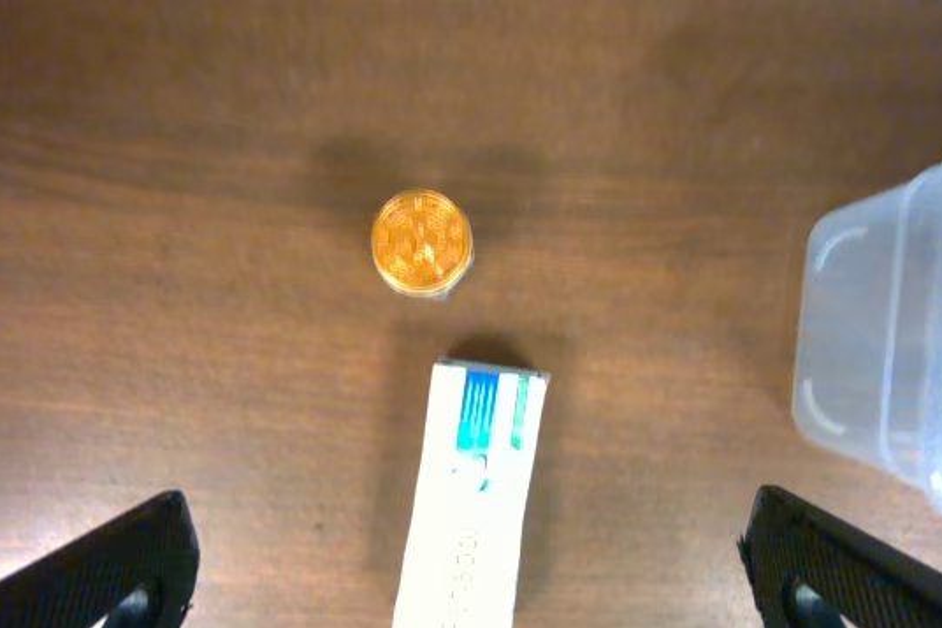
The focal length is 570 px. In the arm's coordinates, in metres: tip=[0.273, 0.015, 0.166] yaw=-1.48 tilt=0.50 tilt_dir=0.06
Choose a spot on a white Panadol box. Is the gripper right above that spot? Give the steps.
White Panadol box: pixel (484, 396)
Spot straight below the gripper: (468, 414)
Gap right in the image ≈ 0.007 m
Gap up in the image ≈ 0.007 m
Image right, in the arm's axes = (cos(yaw), sin(yaw)) = (cos(-1.48), sin(-1.48)) = (0.091, -0.996)
Image up, in the arm's axes = (-sin(yaw), cos(yaw)) = (0.996, 0.091)
Move = gap right * image right + gap up * image up = 0.007 * (0.091, -0.996) + 0.007 * (0.996, 0.091) = (0.008, -0.006) m
Target = tip + move = (0.273, 0.015) + (0.008, -0.006) = (0.281, 0.009) m
Distance to move = sqrt(0.008^2 + (-0.006)^2) = 0.010 m
Lined up (within 0.02 m)? 0.010 < 0.02, so yes
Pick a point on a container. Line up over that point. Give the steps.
Container: pixel (918, 322)
Spot straight below the gripper: (468, 414)
Gap right in the image ≈ 0.164 m
Gap up in the image ≈ 0.039 m
Image right, in the arm's axes = (cos(yaw), sin(yaw)) = (cos(-1.48), sin(-1.48)) = (0.091, -0.996)
Image up, in the arm's axes = (-sin(yaw), cos(yaw)) = (0.996, 0.091)
Move = gap right * image right + gap up * image up = 0.164 * (0.091, -0.996) + 0.039 * (0.996, 0.091) = (0.054, -0.160) m
Target = tip + move = (0.273, 0.015) + (0.054, -0.160) = (0.327, -0.145) m
Distance to move = sqrt(0.054^2 + (-0.160)^2) = 0.169 m
Lined up to begin with (within 0.02 m)? 0.169 >= 0.02, so no
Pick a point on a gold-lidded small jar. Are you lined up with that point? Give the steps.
Gold-lidded small jar: pixel (422, 227)
Spot straight below the gripper: (468, 414)
Gap right in the image ≈ -0.019 m
Gap up in the image ≈ 0.075 m
Image right, in the arm's axes = (cos(yaw), sin(yaw)) = (cos(-1.48), sin(-1.48)) = (0.091, -0.996)
Image up, in the arm's axes = (-sin(yaw), cos(yaw)) = (0.996, 0.091)
Move = gap right * image right + gap up * image up = -0.019 * (0.091, -0.996) + 0.075 * (0.996, 0.091) = (0.073, 0.026) m
Target = tip + move = (0.273, 0.015) + (0.073, 0.026) = (0.346, 0.041) m
Distance to move = sqrt(0.073^2 + 0.026^2) = 0.077 m
Lined up (within 0.02 m)? 0.077 >= 0.02, so no
